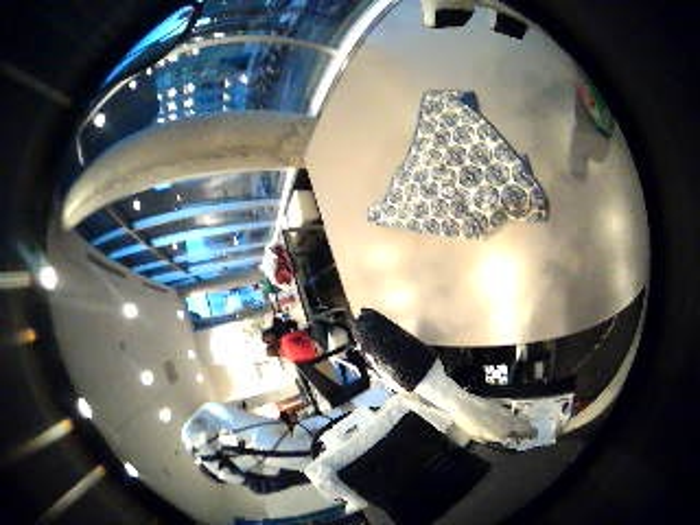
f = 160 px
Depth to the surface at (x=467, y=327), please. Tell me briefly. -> 28.2 cm.
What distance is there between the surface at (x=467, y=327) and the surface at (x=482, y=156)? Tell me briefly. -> That's roughly 31.7 cm.
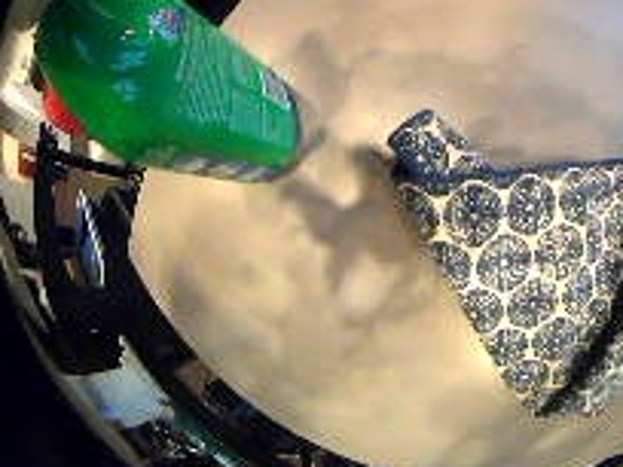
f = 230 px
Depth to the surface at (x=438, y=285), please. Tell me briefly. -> 16.8 cm.
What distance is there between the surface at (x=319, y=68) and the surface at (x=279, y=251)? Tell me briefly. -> That's roughly 17.8 cm.
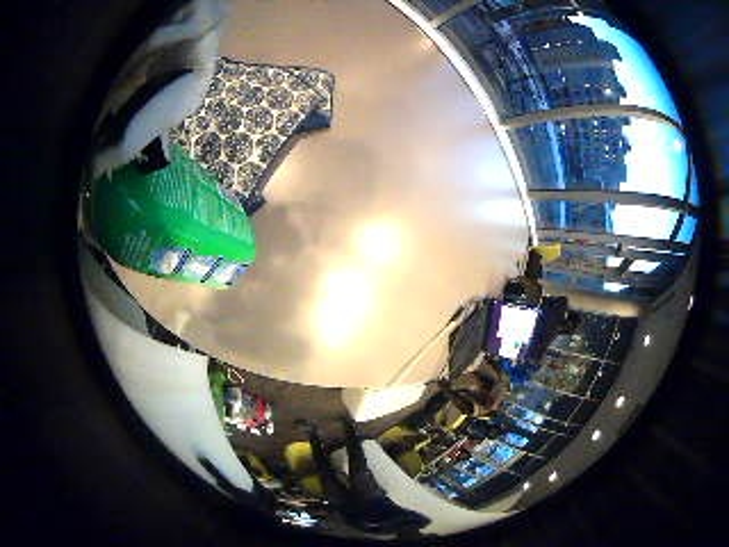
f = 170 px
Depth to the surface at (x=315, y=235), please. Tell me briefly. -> 25.2 cm.
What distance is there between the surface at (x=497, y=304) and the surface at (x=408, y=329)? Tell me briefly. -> That's roughly 46.1 cm.
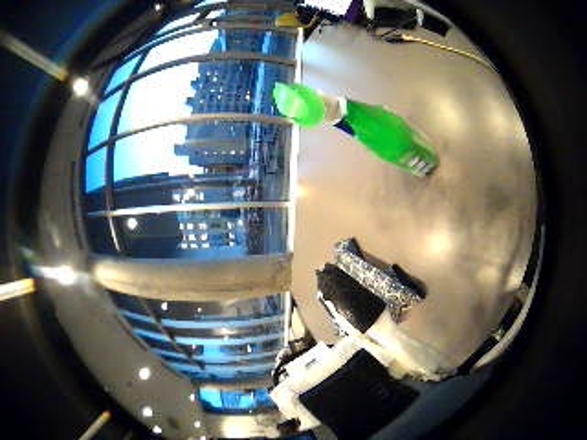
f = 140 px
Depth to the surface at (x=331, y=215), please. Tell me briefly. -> 51.5 cm.
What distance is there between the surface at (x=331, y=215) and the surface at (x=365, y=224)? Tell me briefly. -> That's roughly 17.1 cm.
